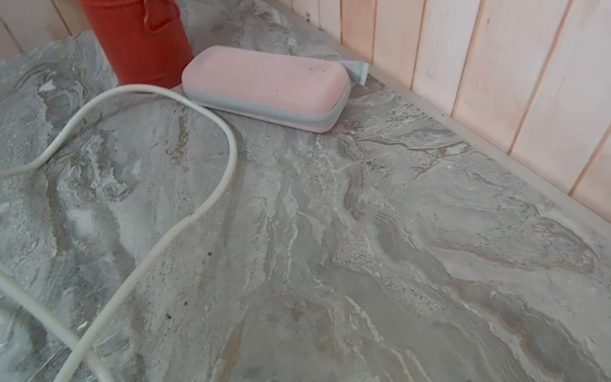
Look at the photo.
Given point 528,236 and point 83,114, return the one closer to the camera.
Point 528,236
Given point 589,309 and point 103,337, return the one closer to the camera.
Point 589,309
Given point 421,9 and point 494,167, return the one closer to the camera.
Point 494,167
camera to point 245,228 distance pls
34.2 cm
